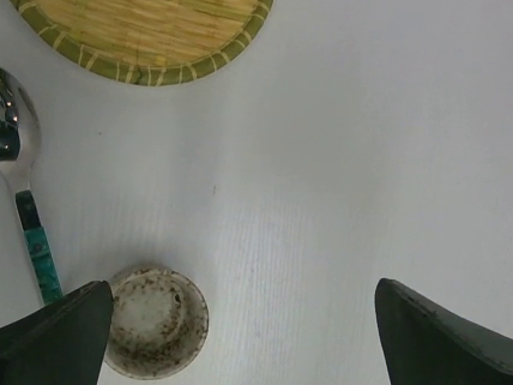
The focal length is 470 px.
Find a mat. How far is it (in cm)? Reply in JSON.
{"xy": [137, 4], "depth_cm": 29.4}
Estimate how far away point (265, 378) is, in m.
0.36
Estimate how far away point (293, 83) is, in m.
0.34
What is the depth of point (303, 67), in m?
0.34
